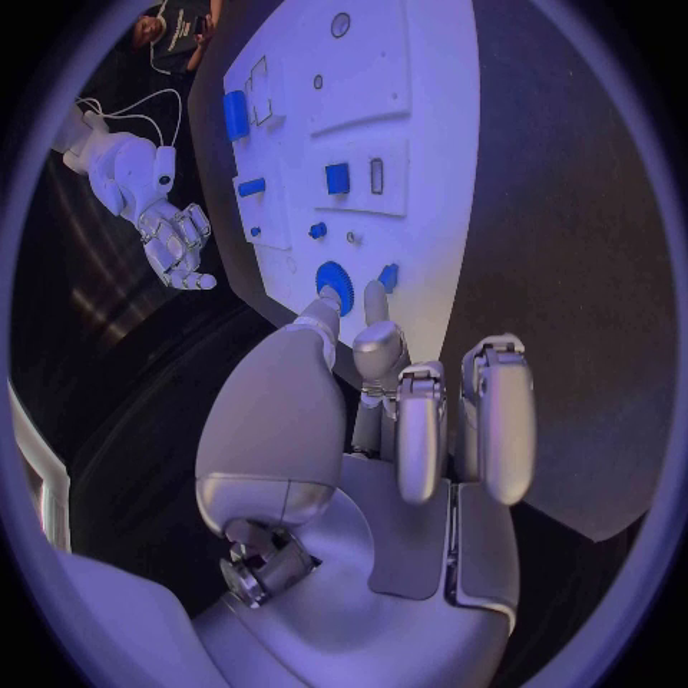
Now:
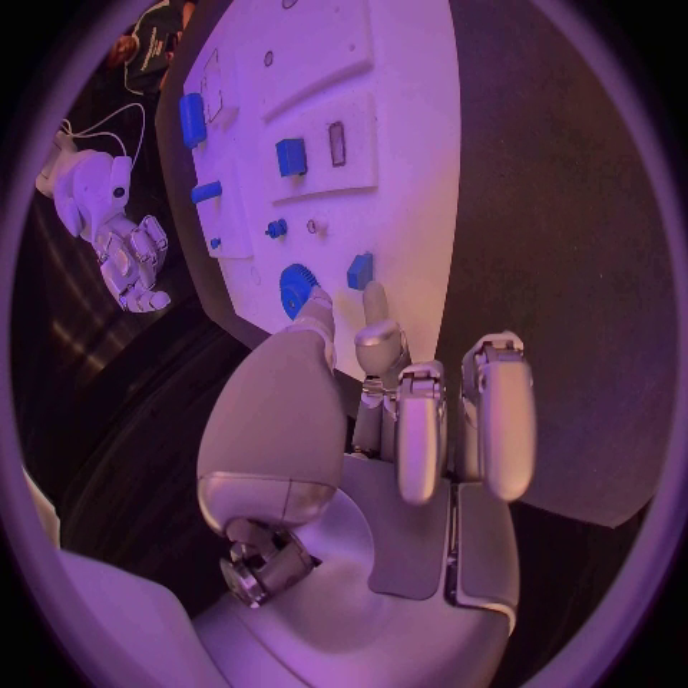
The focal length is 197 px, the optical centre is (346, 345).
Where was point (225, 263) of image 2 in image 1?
[261, 249]
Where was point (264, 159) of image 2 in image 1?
[309, 171]
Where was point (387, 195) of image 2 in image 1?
[413, 223]
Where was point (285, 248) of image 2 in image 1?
[323, 247]
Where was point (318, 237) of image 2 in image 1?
[355, 245]
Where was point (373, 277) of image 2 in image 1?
[396, 284]
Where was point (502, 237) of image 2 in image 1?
[499, 269]
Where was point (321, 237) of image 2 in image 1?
[357, 245]
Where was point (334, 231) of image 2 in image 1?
[368, 242]
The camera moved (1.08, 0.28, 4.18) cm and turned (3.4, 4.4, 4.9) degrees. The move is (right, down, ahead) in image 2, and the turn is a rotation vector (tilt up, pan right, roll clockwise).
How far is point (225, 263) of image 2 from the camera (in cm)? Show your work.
Same point in image 1: (261, 249)
Lens distortion: too large to triangulate
Depth by eye ≈ 30.3 cm
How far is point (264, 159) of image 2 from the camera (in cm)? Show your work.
Same point in image 1: (309, 171)
Lens distortion: too large to triangulate
Depth by eye ≈ 14.5 cm
